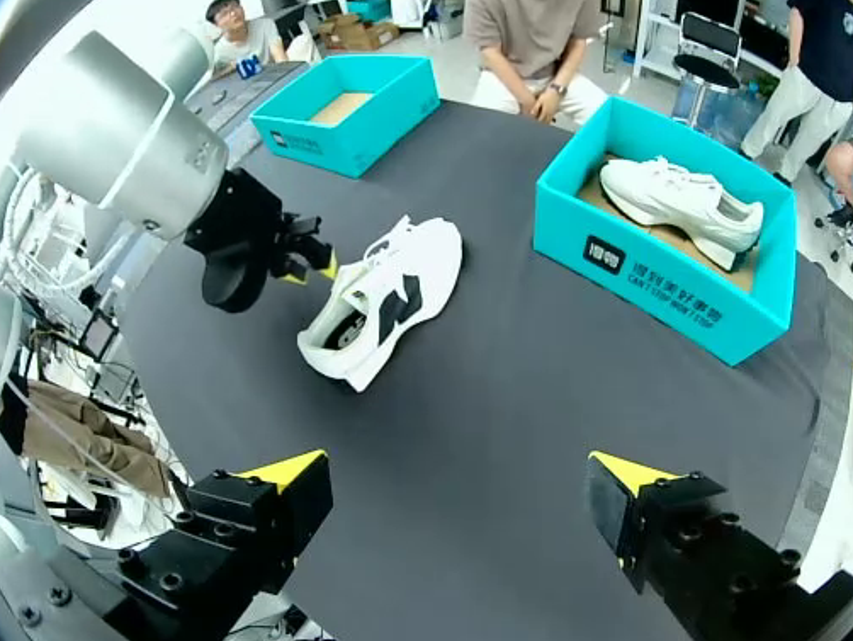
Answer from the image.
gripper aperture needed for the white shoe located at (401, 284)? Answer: 120 mm
